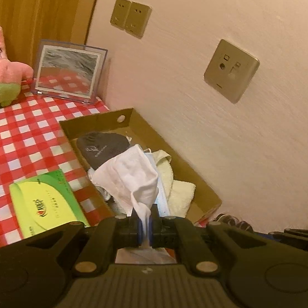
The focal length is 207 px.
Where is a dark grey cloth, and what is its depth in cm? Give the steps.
Position in the image: (102, 148)
Endpoints: (82, 157), (118, 134)
Size in the image = √((118 - 82)² + (157 - 134)²) = 43 px
True size ≈ 7.8 cm
Distance from the camera = focal length · true size / size in the image = 207 · 7.8 / 43 = 37.5 cm
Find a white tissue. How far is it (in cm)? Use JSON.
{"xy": [130, 176], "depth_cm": 14.6}
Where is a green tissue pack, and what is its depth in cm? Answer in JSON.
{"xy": [47, 201], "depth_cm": 27.4}
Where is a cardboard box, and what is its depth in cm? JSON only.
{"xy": [205, 187], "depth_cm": 43.2}
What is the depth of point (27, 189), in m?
0.278
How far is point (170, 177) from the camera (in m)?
0.445
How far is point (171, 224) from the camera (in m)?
0.103
